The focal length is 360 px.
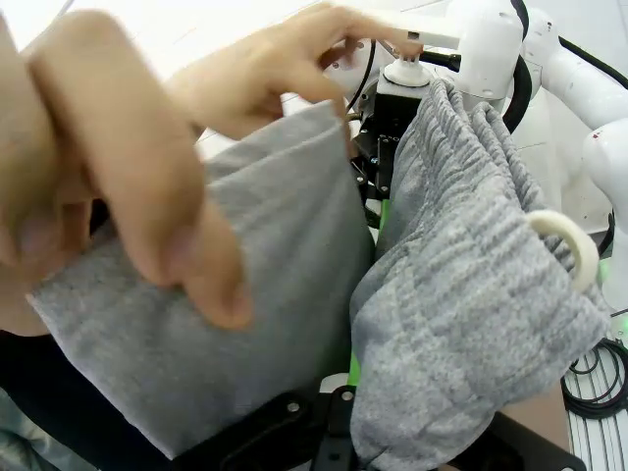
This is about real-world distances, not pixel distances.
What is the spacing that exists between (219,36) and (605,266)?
1.85 metres

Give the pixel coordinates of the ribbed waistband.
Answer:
(471,285)

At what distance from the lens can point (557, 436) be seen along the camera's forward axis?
0.33 m

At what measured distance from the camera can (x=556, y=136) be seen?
136.4 centimetres

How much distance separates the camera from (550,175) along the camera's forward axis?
4.860 feet

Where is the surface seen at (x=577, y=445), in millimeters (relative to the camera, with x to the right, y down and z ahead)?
(409, 319, 373)

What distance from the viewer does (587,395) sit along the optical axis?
42.7cm

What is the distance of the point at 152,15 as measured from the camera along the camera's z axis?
153.0cm

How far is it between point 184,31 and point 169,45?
5.03 inches

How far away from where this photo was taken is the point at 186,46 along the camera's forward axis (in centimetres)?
162.3

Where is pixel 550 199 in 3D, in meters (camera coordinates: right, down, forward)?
(1.229, -0.210, 1.553)

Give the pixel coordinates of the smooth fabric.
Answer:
(294, 265)

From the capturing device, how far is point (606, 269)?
0.58 metres

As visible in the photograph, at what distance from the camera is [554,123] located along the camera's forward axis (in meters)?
1.33
